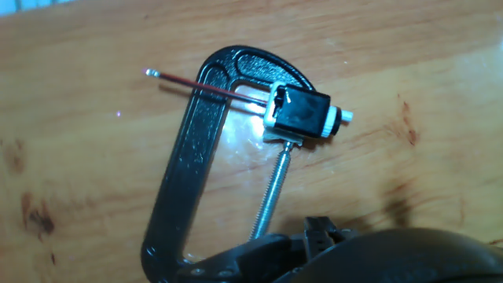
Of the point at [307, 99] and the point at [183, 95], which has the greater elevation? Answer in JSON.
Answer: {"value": "point at [307, 99]"}
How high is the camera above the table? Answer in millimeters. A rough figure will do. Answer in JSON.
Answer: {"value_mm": 420}
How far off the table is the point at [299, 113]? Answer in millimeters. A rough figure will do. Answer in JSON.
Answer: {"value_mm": 83}
